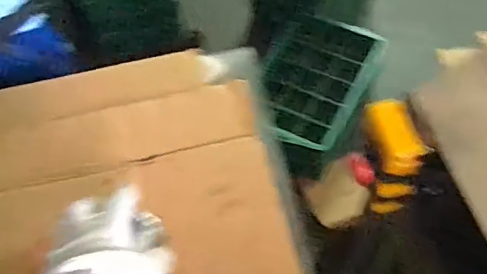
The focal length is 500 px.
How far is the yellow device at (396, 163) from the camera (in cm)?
60.3
